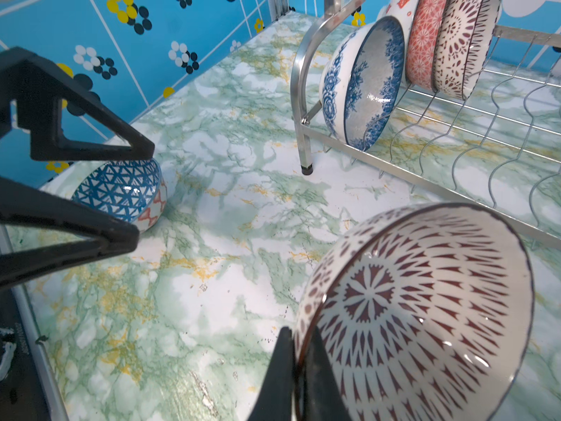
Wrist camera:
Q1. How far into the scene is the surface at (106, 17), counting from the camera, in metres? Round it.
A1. about 0.43 metres

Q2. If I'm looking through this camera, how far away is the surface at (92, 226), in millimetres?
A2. about 115 millimetres

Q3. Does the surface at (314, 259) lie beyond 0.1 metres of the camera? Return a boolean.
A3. true

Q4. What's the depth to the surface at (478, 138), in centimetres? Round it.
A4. about 32 centimetres

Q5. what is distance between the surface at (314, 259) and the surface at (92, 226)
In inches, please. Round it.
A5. about 8 inches

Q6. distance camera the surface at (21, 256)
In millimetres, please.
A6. about 112 millimetres

